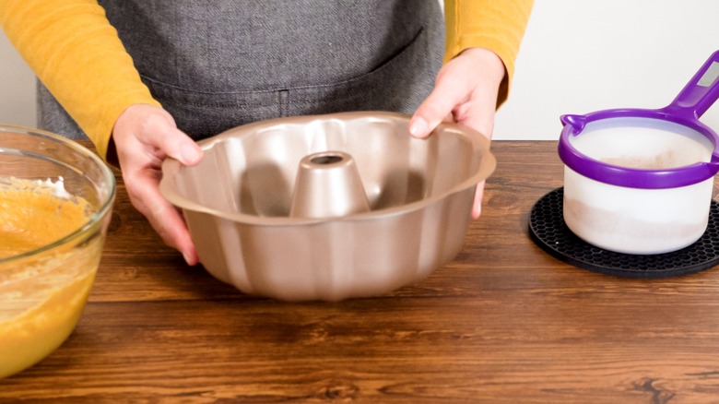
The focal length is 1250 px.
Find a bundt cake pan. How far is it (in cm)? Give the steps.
Position in the image: (329, 203)
Edges: (166, 197), (492, 170)
Span in pixels = √((492 − 166)² + (197 − 170)²) = 327 px
Real span ≈ 25.5 cm
Depth = focal length × real span / span in pixels = 1250 × 25.5 / 327 = 97.5 cm
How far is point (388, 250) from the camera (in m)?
0.898
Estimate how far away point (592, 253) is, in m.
1.055
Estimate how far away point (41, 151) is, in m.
1.047
